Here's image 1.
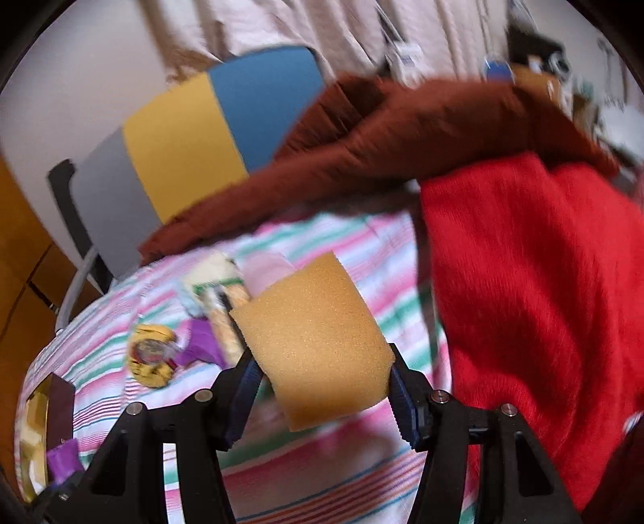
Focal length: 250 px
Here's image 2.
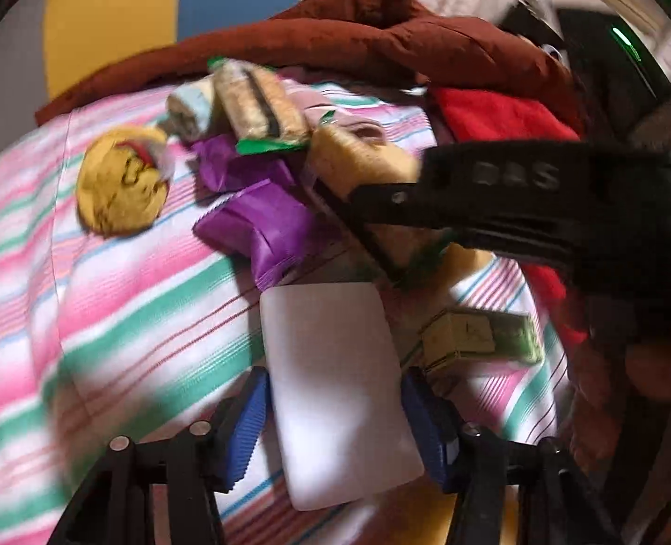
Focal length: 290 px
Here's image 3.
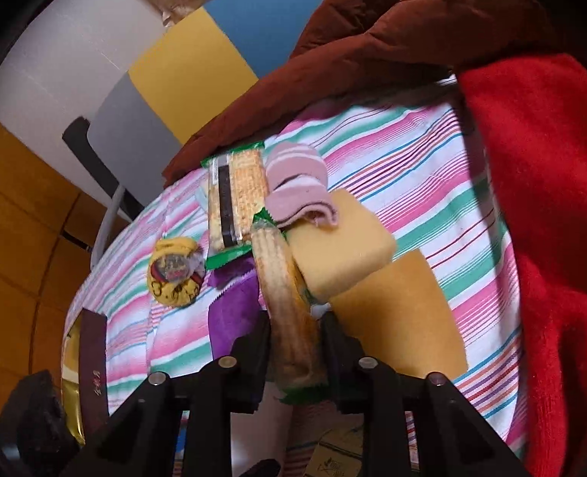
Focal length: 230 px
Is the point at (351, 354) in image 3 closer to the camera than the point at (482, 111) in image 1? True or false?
true
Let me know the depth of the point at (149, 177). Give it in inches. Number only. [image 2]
4.6
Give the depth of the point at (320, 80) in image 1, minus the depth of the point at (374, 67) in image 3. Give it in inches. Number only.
18.9
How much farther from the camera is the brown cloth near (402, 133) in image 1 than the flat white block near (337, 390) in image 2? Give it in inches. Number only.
3.4
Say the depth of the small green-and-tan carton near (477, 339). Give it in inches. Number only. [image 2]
5.0
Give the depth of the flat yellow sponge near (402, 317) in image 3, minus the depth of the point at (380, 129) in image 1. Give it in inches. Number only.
-4.4
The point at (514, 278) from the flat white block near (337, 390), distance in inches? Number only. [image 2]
6.5
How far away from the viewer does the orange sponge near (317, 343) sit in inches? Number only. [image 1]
3.7
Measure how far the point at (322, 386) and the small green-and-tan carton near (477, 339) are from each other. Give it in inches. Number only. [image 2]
3.1
